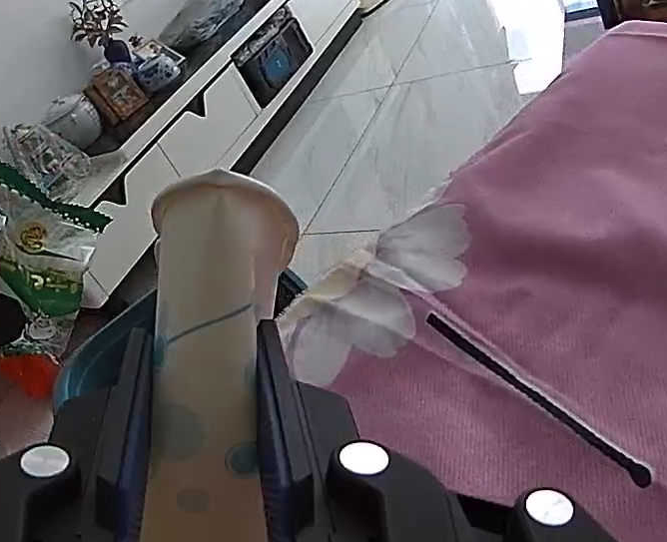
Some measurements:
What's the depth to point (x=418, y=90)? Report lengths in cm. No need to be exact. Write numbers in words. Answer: two hundred fifteen centimetres
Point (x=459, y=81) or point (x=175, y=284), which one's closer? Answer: point (x=175, y=284)
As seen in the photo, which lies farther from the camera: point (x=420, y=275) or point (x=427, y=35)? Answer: point (x=427, y=35)
